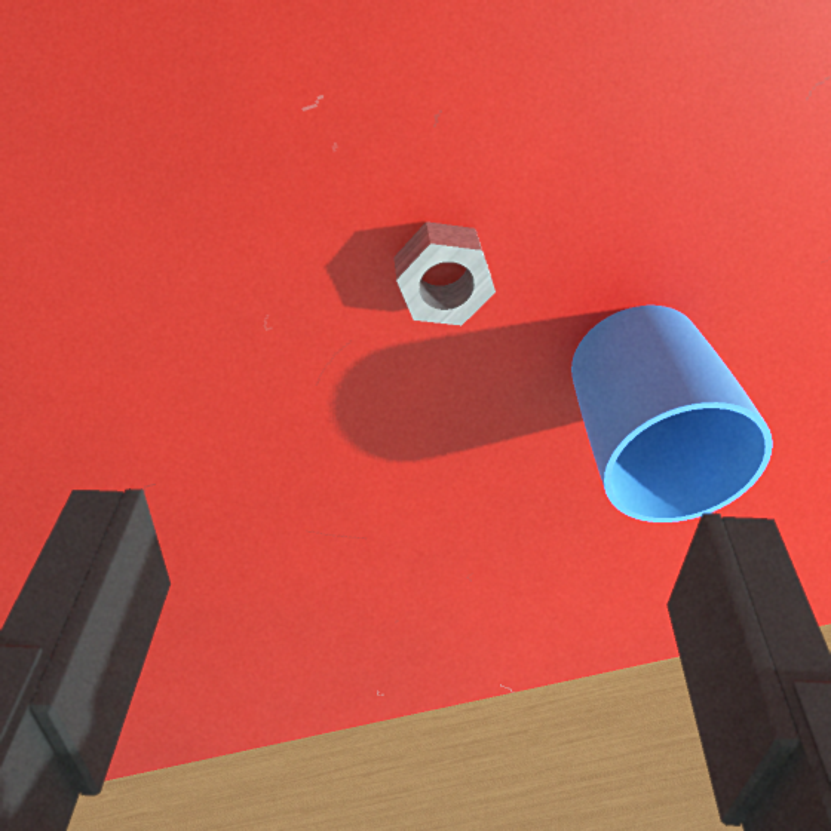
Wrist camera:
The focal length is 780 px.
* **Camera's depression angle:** 49 deg
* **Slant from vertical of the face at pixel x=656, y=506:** 1 deg
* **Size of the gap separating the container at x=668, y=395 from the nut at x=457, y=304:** 32 mm
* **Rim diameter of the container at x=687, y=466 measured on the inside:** 34 mm
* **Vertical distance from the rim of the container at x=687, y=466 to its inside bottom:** 35 mm
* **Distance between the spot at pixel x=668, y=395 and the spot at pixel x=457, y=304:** 49 mm
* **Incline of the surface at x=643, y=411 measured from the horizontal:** 90 deg
